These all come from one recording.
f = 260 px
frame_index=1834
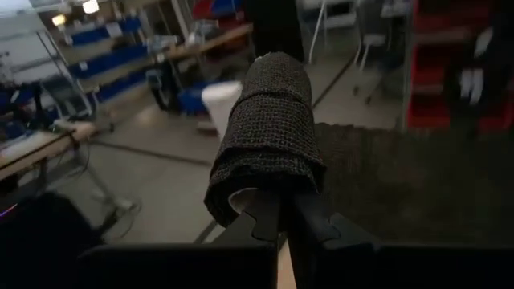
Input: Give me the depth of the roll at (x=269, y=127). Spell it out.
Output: Eleven centimetres.
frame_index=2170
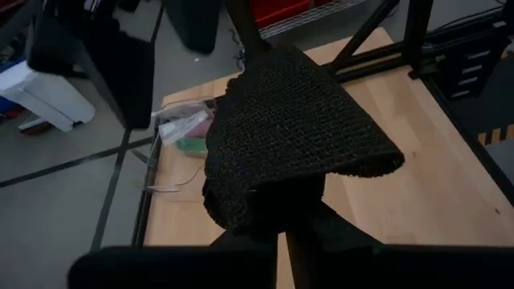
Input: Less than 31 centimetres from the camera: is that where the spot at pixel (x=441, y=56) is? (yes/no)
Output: No.
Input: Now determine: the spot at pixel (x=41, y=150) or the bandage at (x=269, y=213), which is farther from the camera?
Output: The spot at pixel (x=41, y=150).
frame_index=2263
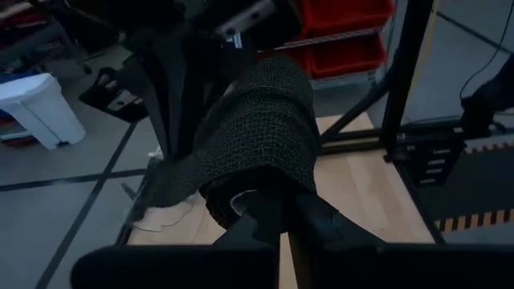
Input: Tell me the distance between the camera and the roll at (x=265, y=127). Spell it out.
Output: Ten centimetres.
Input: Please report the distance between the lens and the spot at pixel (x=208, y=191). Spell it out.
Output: Ten centimetres.
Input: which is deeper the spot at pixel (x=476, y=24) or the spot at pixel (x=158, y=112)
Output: The spot at pixel (x=476, y=24).
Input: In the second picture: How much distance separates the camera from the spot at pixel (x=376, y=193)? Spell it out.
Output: Fifty-one centimetres.
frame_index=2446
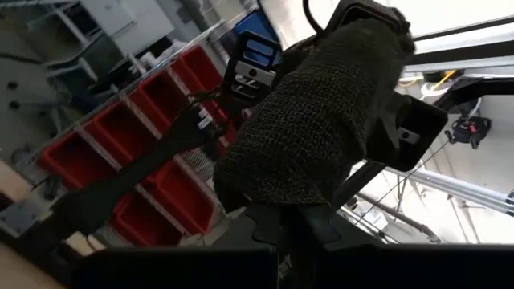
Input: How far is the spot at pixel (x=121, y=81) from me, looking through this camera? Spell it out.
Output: Two hundred seventy-eight centimetres.
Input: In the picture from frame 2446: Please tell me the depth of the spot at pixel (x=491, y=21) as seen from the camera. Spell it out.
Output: One hundred eight centimetres.
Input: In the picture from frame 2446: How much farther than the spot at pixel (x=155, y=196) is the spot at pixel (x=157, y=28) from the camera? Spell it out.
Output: Two hundred eighty-two centimetres.
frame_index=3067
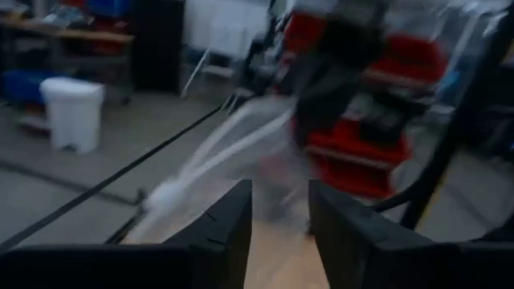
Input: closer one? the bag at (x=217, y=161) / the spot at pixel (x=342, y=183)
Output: The bag at (x=217, y=161).
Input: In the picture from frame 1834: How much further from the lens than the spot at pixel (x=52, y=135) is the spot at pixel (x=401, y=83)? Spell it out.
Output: One hundred twelve centimetres.
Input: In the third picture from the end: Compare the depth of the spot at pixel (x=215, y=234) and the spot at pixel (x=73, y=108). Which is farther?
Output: The spot at pixel (x=73, y=108).
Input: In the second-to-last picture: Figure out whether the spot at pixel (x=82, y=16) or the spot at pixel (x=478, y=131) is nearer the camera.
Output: The spot at pixel (x=478, y=131).
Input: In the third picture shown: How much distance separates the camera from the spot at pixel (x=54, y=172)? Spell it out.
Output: Two hundred twenty-eight centimetres.
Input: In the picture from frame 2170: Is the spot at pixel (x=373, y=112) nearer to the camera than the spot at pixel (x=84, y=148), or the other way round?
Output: The spot at pixel (x=373, y=112).
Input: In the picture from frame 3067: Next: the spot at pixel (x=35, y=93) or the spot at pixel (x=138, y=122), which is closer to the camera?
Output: The spot at pixel (x=35, y=93).
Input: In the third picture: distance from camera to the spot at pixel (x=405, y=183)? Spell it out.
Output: Sixty-seven centimetres.
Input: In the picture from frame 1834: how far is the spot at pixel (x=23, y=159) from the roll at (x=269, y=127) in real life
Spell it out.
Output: Two hundred thirty-five centimetres.
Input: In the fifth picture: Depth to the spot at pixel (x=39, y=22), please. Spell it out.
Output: Two hundred ninety-eight centimetres.
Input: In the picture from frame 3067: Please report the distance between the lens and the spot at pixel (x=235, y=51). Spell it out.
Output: Five hundred thirty-two centimetres.
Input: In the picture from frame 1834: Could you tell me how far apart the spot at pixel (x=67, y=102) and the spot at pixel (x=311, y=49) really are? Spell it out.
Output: Four hundred seventy centimetres.
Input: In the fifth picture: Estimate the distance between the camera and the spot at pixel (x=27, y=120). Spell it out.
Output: Two hundred seventy-four centimetres.
